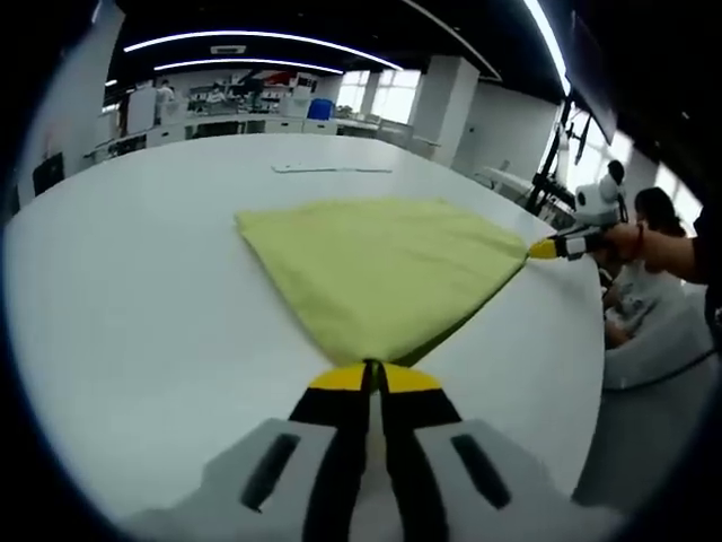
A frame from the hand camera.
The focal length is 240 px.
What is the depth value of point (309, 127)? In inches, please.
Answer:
83.6
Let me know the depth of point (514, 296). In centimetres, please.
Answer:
24.1
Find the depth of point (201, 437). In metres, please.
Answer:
0.074
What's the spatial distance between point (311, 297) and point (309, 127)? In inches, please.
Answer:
99.3
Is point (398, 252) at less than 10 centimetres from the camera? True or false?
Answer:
false
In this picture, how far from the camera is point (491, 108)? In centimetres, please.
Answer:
376.6
